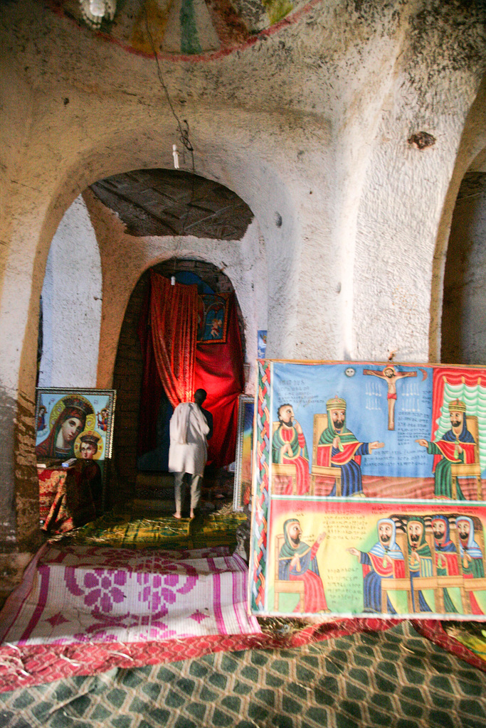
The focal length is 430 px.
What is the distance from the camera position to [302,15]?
2.45 meters

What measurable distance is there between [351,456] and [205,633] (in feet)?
3.86

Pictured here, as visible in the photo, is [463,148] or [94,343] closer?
[463,148]

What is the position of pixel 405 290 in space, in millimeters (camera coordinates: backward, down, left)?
(-2627, -448, -987)

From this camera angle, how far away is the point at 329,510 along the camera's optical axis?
217 centimetres

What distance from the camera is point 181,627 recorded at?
2268 mm

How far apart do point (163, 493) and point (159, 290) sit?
2.69 metres

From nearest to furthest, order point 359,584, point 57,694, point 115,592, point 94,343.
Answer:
point 57,694 → point 359,584 → point 115,592 → point 94,343

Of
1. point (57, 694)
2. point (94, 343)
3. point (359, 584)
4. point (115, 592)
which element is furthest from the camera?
point (94, 343)

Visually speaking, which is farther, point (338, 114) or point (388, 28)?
point (338, 114)

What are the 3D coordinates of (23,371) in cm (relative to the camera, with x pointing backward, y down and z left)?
(-272, 5, 138)

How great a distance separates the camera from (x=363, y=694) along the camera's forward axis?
180cm

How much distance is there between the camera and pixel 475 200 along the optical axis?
12.0 ft

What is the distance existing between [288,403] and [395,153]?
161 centimetres

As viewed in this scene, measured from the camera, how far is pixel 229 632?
7.33 ft

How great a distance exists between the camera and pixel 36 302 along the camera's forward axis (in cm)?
286

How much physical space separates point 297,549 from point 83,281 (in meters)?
4.33

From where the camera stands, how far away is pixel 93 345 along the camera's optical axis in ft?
17.3

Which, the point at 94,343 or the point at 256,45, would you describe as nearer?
the point at 256,45

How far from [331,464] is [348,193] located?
1.70m

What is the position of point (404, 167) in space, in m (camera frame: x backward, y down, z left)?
(-2.57, -1.17, -0.96)

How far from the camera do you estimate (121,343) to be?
229 inches

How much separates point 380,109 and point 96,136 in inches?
71.9
